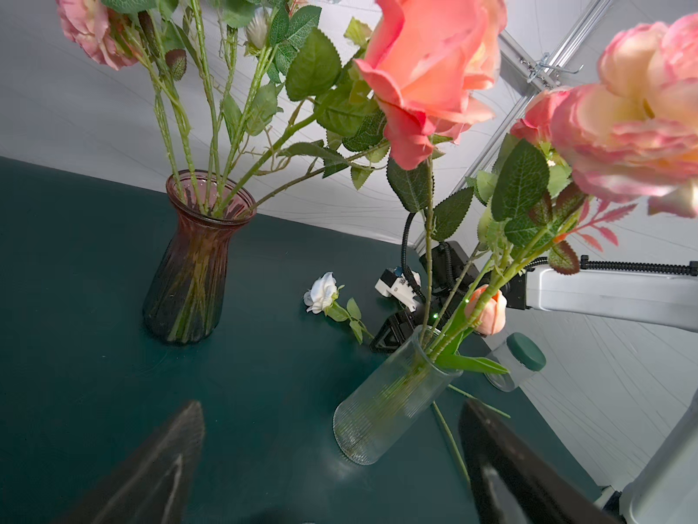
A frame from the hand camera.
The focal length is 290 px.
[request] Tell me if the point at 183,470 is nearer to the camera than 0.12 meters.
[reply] Yep.
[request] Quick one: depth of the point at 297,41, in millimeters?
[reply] Roughly 342 millimeters.
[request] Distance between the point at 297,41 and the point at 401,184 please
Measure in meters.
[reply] Roughly 0.215 meters.
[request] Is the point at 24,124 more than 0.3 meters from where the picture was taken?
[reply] Yep.
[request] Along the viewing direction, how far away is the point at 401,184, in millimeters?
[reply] Roughly 293 millimeters.
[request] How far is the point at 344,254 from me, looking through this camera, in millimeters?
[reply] Roughly 795 millimeters.
